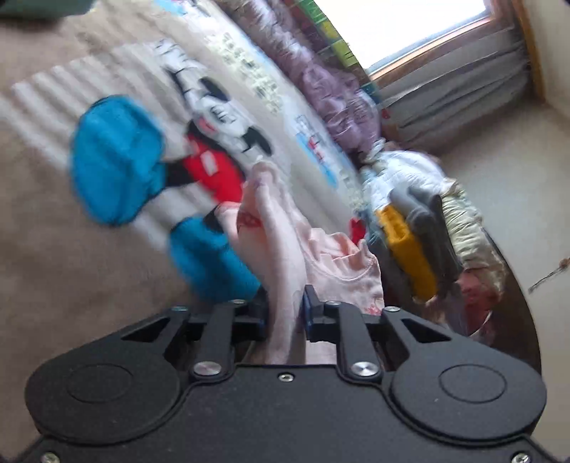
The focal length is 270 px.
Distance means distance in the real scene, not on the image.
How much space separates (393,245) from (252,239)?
1.337 ft

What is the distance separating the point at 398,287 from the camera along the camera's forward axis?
1.682 ft

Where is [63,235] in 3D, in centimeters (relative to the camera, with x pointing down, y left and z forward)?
(0.3, 11.2, 9.9)

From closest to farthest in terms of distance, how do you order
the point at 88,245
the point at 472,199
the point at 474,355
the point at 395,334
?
the point at 474,355
the point at 395,334
the point at 88,245
the point at 472,199

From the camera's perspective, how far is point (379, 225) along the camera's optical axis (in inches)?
20.78

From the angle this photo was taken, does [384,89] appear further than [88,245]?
Yes

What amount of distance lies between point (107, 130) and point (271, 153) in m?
0.287

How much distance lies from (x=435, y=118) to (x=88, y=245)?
2.039m

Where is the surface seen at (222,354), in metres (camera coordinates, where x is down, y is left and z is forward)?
(0.034, 0.018, 0.066)

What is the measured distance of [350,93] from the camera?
4.507 feet

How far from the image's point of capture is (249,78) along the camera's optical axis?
55.9cm

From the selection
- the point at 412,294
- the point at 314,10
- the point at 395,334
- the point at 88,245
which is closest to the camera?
the point at 395,334

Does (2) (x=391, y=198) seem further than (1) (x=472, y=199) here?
No

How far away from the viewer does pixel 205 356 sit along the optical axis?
0.064 m

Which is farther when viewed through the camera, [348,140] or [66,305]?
[348,140]

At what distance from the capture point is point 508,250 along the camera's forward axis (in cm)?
114.2

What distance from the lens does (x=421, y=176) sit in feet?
3.513

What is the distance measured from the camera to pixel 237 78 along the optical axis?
0.487 meters

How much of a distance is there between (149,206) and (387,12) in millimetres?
1899

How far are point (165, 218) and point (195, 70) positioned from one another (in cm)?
29.5

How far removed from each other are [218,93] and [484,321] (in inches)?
41.49

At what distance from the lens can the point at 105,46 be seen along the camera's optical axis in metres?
0.177

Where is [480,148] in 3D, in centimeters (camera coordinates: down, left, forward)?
(-61.7, -147.9, 158.3)
